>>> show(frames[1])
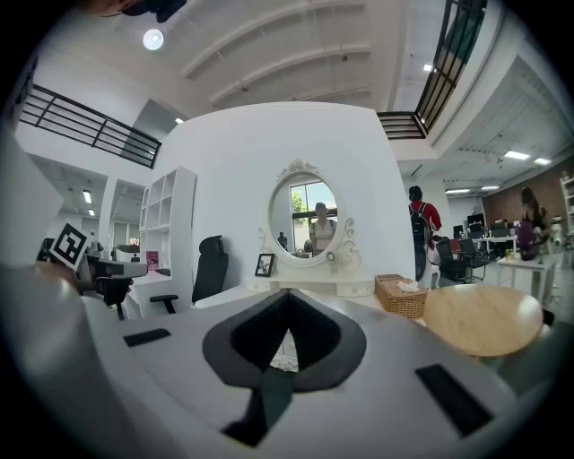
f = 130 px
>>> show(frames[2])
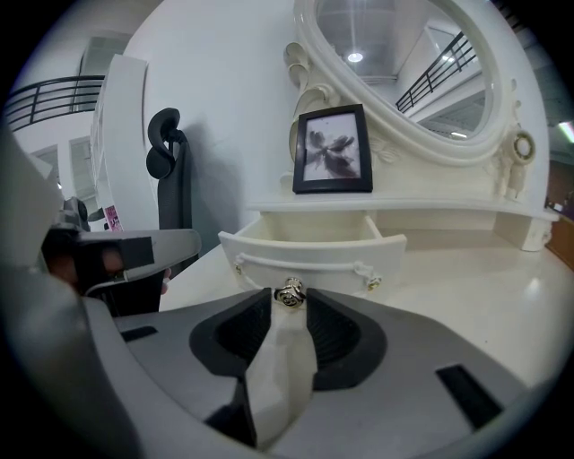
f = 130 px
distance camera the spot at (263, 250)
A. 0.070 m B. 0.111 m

B

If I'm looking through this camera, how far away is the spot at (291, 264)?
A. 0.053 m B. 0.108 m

B

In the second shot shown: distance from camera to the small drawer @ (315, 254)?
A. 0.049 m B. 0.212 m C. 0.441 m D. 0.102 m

D

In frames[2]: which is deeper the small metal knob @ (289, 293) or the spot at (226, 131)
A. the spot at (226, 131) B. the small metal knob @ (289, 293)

A

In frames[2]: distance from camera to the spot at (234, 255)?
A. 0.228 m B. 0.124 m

B

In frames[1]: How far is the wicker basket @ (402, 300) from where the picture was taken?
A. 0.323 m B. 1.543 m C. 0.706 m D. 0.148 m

A

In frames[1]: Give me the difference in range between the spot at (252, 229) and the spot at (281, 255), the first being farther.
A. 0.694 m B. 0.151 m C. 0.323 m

B

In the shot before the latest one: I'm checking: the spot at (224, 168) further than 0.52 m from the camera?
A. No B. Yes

B

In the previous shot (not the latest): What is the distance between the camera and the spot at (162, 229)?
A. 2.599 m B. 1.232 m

B

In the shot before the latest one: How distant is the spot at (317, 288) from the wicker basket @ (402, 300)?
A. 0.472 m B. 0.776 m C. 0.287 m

A

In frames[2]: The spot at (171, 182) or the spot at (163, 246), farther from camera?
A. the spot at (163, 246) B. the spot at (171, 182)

B

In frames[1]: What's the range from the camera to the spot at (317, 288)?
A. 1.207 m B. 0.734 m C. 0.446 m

B

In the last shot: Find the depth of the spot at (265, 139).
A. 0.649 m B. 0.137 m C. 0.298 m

C

